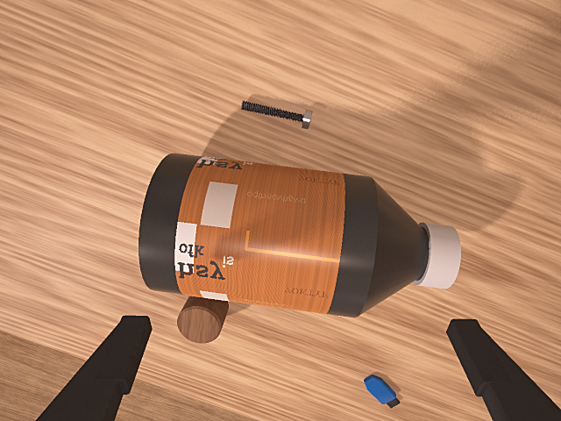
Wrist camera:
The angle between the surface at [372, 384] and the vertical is 82°.
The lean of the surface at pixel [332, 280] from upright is 89°.
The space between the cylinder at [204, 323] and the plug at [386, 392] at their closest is 4.0 in.
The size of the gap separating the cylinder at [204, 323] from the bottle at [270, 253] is 0.9 in.
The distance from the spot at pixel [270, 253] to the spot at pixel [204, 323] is 3.6 in.
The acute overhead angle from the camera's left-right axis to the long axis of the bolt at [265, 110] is 12°.
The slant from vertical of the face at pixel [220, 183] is 31°.
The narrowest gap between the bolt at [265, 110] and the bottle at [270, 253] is 0.9 in.
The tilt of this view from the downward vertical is 21°.
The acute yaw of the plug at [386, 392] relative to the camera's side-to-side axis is 48°.
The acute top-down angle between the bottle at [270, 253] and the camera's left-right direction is 6°.
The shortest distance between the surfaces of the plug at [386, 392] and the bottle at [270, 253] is 3.3 in.
